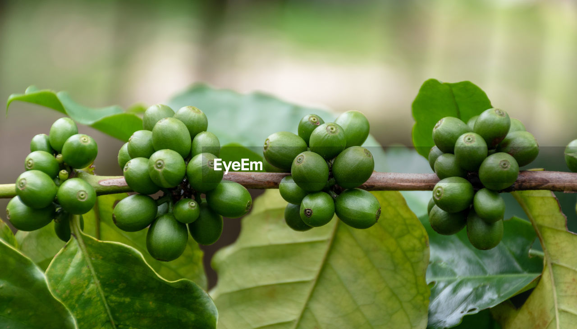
the cluster of green berries at x=179, y=182 span across (metres):
0.045
the green coffee cherry at x=167, y=238 span across (metres):
0.012
greater camera distance (the cluster of green berries at x=179, y=182, the drooping leaf at x=323, y=271):
drooping leaf
the green coffee cherry at x=167, y=238–the coffee plant leaf at x=123, y=289 distance (metres):
0.028
the coffee plant leaf at x=123, y=289 observed depth (metres):
0.208
